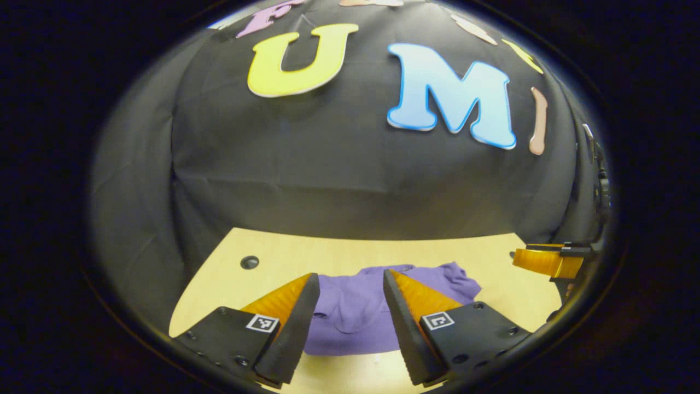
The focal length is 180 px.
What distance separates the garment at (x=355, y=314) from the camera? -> Around 27.9 cm.
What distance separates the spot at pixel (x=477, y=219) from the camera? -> Around 46.5 cm.
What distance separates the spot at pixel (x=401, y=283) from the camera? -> Around 12.7 cm.
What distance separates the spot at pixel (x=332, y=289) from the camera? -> Around 34.3 cm.
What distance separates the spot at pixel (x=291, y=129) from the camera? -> Around 40.9 cm.
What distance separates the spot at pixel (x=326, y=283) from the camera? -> Around 36.7 cm.
